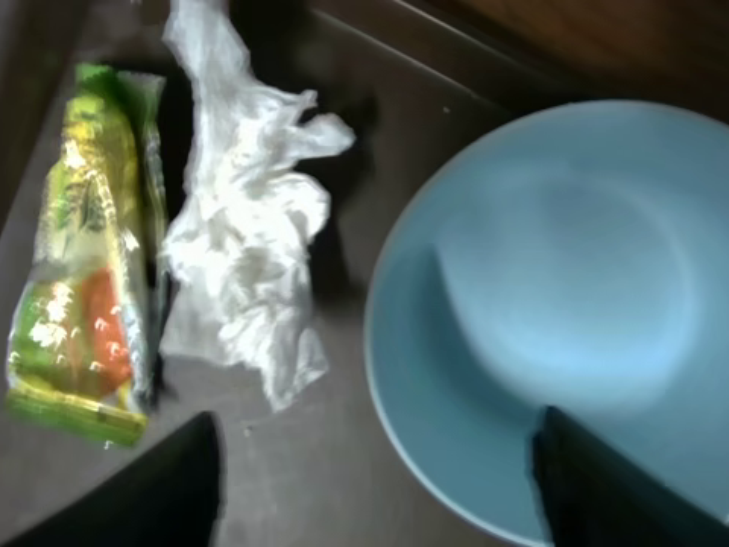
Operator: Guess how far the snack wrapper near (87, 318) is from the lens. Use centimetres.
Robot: 18.3 centimetres
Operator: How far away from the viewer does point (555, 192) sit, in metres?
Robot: 0.166 metres
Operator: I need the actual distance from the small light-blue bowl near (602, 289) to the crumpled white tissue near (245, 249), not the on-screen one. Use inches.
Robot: 4.8 inches
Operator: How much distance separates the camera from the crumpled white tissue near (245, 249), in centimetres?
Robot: 16.0 centimetres
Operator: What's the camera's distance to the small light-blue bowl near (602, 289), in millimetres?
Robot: 169 millimetres
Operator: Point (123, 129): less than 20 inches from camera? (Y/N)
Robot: Y
